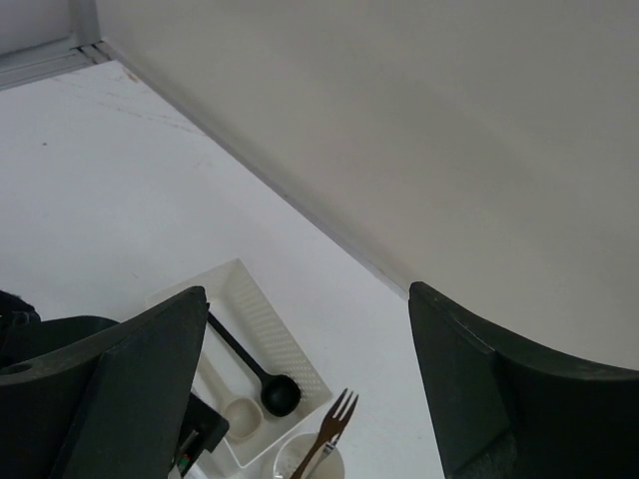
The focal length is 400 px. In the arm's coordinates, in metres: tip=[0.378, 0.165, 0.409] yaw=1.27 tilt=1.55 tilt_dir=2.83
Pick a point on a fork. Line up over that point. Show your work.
Fork: at (337, 416)
Where the gripper would land: (201, 466)
Gap right in the image ≈ 0.120 m
Gap up in the image ≈ 0.035 m
Image right, in the arm's axes = (cos(yaw), sin(yaw)) = (cos(1.27), sin(1.27)) = (0.296, 0.955)
Image up, in the arm's axes = (-sin(yaw), cos(yaw)) = (-0.955, 0.296)
Move = gap right × image right + gap up × image up = 0.120 × (0.296, 0.955) + 0.035 × (-0.955, 0.296) = (0.002, 0.125) m
Goal = tip + move = (0.378, 0.165) + (0.002, 0.125) = (0.380, 0.290) m
Length of the move = √(0.002² + 0.125²) = 0.125 m
Lined up to begin with (within 0.02 m)? 0.125 ≥ 0.02, so no
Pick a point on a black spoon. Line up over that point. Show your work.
Black spoon: at (281, 396)
Where the gripper would land: (201, 466)
Gap right in the image ≈ 0.077 m
Gap up in the image ≈ 0.074 m
Image right, in the arm's axes = (cos(yaw), sin(yaw)) = (cos(1.27), sin(1.27)) = (0.296, 0.955)
Image up, in the arm's axes = (-sin(yaw), cos(yaw)) = (-0.955, 0.296)
Move = gap right × image right + gap up × image up = 0.077 × (0.296, 0.955) + 0.074 × (-0.955, 0.296) = (-0.048, 0.095) m
Goal = tip + move = (0.378, 0.165) + (-0.048, 0.095) = (0.330, 0.260) m
Length of the move = √((-0.048)² + 0.095²) = 0.106 m
Lined up to begin with (within 0.02 m)? 0.106 ≥ 0.02, so no
